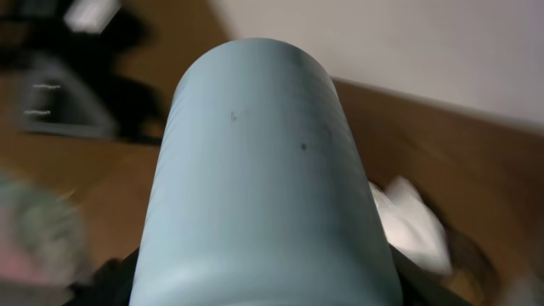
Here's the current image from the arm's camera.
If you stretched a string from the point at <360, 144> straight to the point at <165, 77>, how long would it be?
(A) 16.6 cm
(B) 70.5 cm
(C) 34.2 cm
B
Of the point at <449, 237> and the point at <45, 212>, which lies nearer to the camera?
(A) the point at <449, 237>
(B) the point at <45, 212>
A
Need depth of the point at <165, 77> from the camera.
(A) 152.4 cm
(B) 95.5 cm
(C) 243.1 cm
B
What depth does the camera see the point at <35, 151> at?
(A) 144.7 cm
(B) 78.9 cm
B
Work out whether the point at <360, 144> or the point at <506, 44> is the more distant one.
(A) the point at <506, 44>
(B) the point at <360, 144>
B
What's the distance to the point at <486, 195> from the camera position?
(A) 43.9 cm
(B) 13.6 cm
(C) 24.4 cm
A
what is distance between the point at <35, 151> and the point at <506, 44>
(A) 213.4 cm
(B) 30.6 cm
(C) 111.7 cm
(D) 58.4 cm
C
